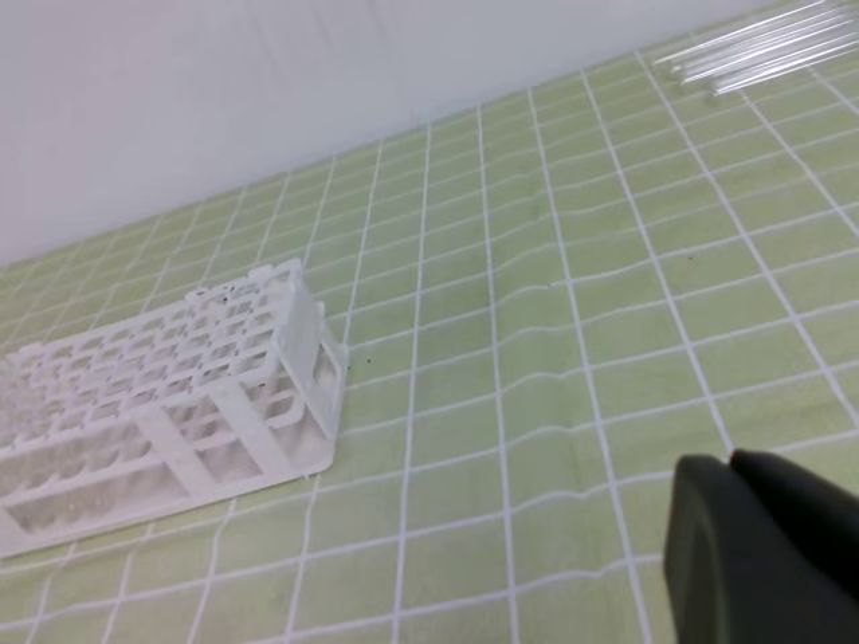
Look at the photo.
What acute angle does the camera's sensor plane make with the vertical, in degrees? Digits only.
31
